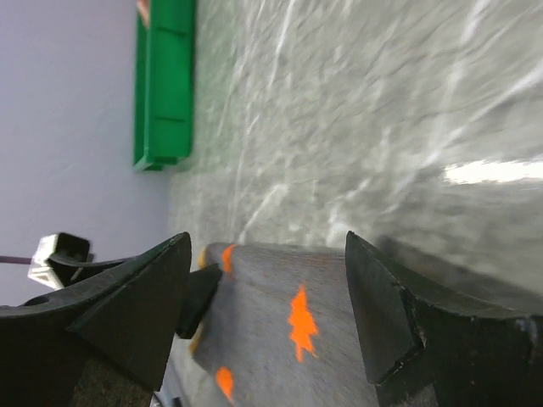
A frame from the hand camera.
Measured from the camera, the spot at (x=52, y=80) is 599 mm away.
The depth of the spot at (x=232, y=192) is 322 mm.
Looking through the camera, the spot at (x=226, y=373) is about 272 mm away.
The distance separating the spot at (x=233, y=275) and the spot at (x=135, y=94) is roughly 519 mm.
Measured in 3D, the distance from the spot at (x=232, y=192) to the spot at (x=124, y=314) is 239 mm.
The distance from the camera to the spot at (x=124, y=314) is 86 mm.
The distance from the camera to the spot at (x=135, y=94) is 651 mm.
